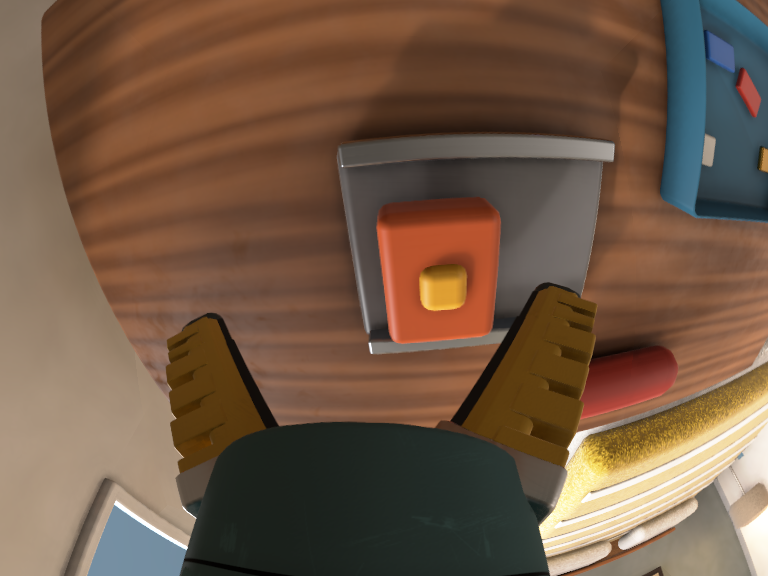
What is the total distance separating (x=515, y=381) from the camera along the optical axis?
0.222 feet

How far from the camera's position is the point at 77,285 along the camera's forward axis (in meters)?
0.59

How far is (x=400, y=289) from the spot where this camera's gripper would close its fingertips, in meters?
0.07

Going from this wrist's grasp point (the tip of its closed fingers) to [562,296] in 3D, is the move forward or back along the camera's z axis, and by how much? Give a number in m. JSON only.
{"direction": "back", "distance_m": 0.024}

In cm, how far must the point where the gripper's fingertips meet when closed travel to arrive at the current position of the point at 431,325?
8.9

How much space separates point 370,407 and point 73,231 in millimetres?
909

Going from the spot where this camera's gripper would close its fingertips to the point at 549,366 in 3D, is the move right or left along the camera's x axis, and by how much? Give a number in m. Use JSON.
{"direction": "right", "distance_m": 0.043}

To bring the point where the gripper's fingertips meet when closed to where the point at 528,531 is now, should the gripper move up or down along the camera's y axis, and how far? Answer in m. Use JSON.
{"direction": "down", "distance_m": 0.020}

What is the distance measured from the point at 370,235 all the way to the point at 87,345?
0.92 metres

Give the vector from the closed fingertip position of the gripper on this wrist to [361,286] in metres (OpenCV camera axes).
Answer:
(-0.014, -0.018, 0.131)

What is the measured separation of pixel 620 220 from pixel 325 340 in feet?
1.01

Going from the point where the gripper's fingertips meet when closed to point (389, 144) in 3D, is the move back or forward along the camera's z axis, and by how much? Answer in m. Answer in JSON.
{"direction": "forward", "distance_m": 0.059}

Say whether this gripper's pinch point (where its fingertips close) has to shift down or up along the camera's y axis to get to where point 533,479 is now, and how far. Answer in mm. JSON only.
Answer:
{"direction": "down", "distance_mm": 16}

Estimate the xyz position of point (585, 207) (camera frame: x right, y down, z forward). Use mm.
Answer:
(155, -62, 208)

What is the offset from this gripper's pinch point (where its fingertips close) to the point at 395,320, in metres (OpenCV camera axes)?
(0.010, 0.003, 0.081)

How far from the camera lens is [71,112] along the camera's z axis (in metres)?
0.18

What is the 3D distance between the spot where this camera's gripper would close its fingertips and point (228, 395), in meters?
0.06

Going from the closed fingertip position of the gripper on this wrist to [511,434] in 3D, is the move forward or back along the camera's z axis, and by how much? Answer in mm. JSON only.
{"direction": "back", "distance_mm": 62}

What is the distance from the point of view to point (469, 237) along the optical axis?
168 millimetres

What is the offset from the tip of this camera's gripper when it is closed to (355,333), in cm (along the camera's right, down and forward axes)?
(-2.4, 2.7, 18.6)
